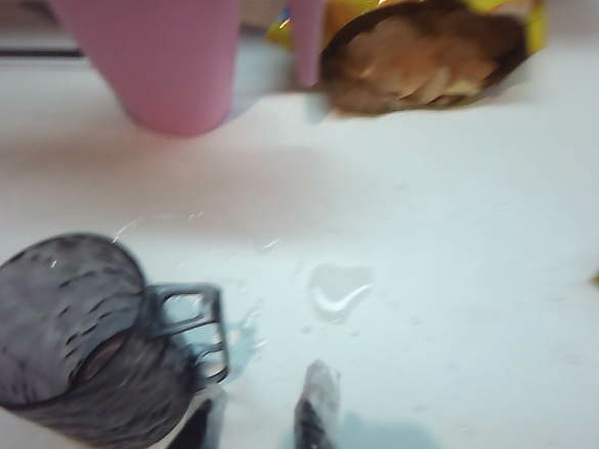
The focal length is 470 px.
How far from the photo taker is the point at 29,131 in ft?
1.331

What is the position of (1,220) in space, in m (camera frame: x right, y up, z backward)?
(-0.223, 0.003, -0.352)

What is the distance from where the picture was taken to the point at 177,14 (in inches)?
11.27

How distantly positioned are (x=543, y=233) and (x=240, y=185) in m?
0.212

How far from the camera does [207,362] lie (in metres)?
0.277

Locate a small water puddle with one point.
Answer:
(338,288)

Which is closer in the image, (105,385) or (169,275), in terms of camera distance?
(105,385)

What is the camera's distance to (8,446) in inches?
10.21

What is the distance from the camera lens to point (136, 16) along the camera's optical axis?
0.284m

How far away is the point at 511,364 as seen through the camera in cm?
26.2

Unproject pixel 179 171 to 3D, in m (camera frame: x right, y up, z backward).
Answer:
(-0.094, 0.042, -0.366)

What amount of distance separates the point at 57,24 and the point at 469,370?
20.29 inches

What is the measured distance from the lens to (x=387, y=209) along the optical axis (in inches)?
12.95

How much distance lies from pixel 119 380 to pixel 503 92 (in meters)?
0.354

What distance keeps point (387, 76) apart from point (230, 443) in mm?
296

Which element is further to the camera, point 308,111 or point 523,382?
point 308,111

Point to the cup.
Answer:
[70, 341]

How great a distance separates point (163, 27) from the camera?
29.2 centimetres

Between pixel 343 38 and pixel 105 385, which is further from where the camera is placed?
pixel 343 38

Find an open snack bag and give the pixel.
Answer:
(428, 43)
